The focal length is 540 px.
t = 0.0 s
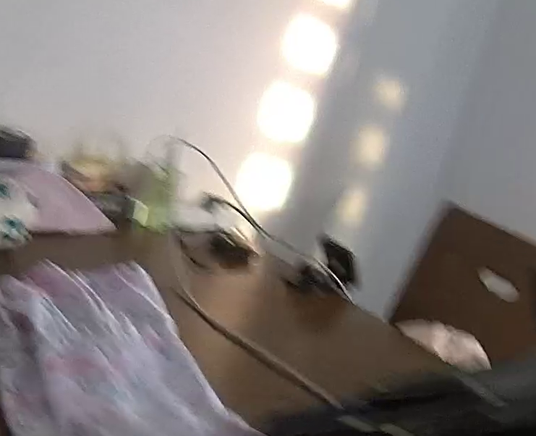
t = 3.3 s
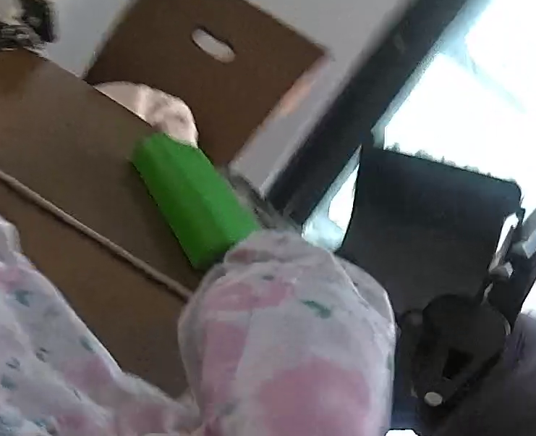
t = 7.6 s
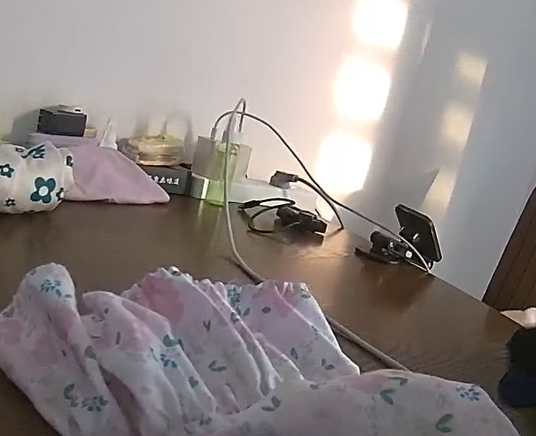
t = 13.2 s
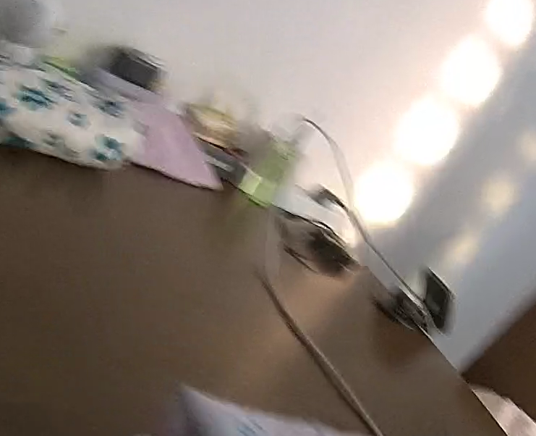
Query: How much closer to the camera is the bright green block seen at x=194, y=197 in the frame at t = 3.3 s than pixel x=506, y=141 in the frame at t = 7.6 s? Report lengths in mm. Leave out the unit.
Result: 819
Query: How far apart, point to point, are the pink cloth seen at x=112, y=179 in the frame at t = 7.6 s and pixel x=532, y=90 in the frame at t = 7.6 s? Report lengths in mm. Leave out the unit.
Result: 1100
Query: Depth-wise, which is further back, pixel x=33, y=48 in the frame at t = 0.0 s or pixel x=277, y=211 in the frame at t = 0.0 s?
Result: pixel x=277, y=211 in the frame at t = 0.0 s
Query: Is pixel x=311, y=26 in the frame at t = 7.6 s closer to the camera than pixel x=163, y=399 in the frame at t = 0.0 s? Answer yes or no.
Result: no
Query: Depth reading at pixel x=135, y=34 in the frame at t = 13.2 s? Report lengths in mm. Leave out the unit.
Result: 696
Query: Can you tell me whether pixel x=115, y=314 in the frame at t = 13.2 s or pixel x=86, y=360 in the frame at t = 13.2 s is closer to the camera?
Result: pixel x=86, y=360 in the frame at t = 13.2 s
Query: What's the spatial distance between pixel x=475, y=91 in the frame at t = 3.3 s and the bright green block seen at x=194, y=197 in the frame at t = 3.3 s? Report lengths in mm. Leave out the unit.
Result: 1721
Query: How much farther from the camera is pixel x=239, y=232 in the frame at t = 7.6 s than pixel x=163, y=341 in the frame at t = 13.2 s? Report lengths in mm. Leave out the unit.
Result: 381
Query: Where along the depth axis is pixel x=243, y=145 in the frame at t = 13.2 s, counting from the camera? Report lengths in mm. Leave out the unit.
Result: 568
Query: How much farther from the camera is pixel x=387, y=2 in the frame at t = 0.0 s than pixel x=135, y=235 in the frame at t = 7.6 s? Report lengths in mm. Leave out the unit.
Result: 631
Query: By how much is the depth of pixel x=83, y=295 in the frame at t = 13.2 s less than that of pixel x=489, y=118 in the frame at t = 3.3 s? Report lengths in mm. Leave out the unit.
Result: 1684
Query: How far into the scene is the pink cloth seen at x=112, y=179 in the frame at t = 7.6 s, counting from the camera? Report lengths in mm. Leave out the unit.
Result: 638
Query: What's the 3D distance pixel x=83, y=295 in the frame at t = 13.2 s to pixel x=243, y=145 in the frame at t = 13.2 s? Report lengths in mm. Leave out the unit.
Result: 358
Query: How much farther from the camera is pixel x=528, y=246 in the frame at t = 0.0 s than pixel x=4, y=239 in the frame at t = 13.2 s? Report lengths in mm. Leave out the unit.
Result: 776
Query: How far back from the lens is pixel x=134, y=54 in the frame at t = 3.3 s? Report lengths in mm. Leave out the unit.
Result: 1042
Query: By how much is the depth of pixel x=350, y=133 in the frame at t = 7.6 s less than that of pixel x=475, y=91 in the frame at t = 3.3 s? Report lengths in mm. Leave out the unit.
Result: 846
